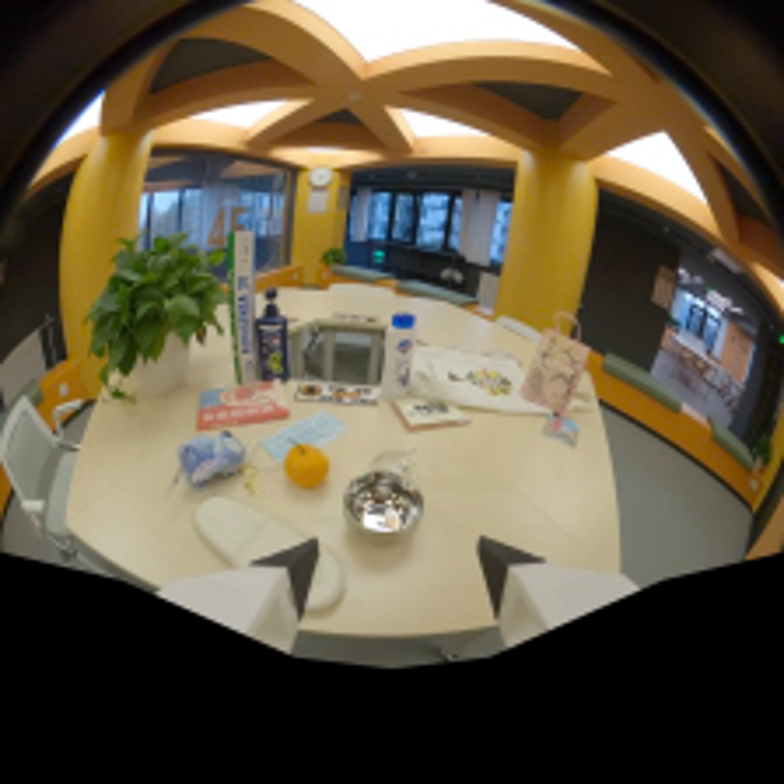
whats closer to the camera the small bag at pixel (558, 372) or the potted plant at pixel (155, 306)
potted plant
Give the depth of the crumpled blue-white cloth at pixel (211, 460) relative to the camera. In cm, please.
42.3
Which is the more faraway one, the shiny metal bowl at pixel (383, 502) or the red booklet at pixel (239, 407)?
red booklet
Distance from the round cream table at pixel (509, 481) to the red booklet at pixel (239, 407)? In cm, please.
58.3
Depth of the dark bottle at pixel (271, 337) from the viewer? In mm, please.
678
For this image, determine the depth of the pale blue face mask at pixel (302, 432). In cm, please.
59.8
